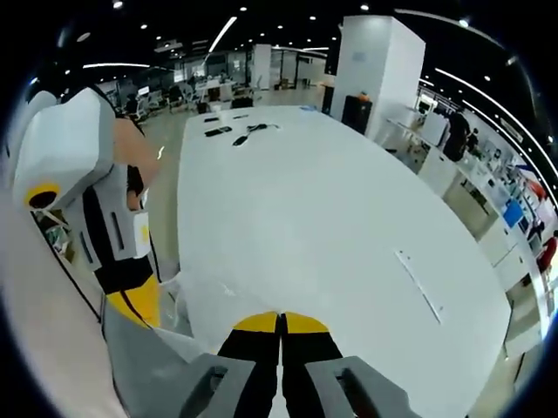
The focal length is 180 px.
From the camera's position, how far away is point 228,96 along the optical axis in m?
3.996

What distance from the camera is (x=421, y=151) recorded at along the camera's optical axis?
2.640 metres

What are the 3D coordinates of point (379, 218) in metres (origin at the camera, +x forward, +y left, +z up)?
(0.564, -0.340, 0.020)

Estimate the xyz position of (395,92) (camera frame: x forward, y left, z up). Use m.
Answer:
(1.766, -1.688, 1.929)

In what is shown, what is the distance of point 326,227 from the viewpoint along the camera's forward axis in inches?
20.52

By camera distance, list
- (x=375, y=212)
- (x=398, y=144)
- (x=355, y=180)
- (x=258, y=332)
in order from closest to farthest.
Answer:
(x=258, y=332) < (x=375, y=212) < (x=355, y=180) < (x=398, y=144)

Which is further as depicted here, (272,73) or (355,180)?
(272,73)

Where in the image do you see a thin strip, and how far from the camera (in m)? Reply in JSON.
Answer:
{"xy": [418, 286], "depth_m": 0.396}

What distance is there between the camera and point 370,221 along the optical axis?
550 mm

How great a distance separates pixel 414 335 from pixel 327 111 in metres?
3.623

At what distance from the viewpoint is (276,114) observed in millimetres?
1256

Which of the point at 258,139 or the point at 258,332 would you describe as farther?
the point at 258,139

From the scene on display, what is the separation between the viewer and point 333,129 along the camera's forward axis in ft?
3.648

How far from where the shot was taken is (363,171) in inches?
29.70

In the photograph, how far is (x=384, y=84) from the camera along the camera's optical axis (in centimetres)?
164.1

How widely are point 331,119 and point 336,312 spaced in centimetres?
144.5

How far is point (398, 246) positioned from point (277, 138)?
788mm

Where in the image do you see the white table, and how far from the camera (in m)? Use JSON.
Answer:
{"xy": [331, 218], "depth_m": 0.547}

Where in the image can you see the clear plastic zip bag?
(205, 292)

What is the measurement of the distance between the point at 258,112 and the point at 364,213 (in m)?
1.214
